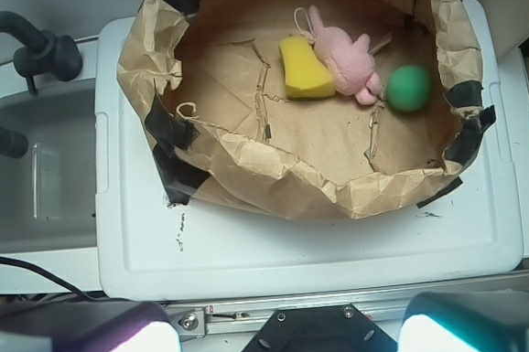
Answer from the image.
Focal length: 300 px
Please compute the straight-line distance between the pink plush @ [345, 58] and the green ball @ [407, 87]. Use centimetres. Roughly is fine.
The distance is about 6 cm.
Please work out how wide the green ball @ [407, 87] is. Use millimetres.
My estimate is 38 mm.
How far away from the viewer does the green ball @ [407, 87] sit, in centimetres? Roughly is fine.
26 cm from the camera.
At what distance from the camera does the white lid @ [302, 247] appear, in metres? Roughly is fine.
I'd estimate 0.28 m.
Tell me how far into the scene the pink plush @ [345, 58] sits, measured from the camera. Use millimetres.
The camera is 261 mm from the pink plush @ [345, 58].
